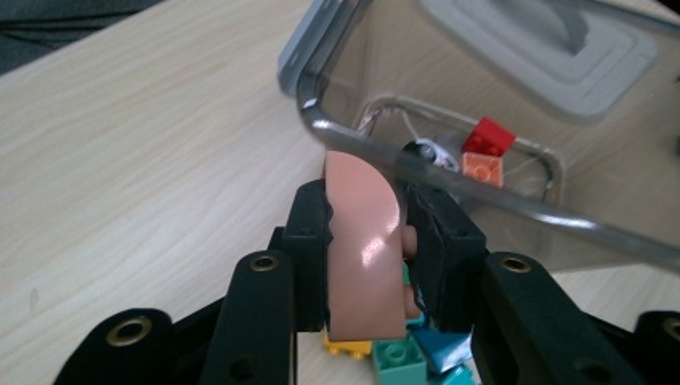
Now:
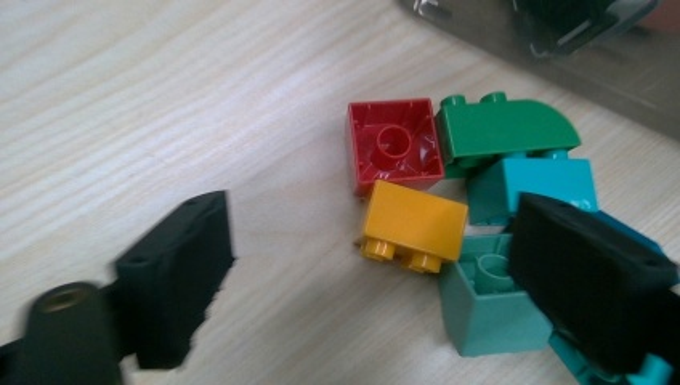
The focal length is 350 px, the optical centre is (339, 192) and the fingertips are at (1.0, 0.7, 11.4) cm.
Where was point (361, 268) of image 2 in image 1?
[327, 360]
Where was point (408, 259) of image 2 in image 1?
[351, 353]
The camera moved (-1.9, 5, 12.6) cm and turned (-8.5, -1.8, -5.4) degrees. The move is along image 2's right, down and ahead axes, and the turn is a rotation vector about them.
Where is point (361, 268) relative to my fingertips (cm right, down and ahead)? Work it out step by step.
Same point in image 1: (327, 360)
Lens distortion: small
With the camera's turn undone = (327, 360) rotated by (8.5, 1.8, 5.4) degrees = (326, 299)
Shift in x = 326 - 361 = -35 px
Pixels from centre = 326 - 339 = -13 px
Depth = (focal length * move right - pixels from centre * move ahead) / shift = (350 * (-1.9) - (-13) * 12.6) / (-35) = (-665 - (-163.8)) / (-35) = -501.2 / (-35) = 14.3 cm
Right of the camera = (x - centre x) * depth / focal length = (361 - 339) * 14.3 / 350 = 0.9 cm
Down from the camera = (y - centre y) * depth / focal length = (268 - 192) * 14.3 / 350 = 3.1 cm
From the fingertips = (right, down, depth) - fingertips = (0.9, 3.1, 14.3) - (1.0, 0.7, 11.4) = (-0.1, 2.4, 2.9) cm
Would the fingertips close on that exact spot? no
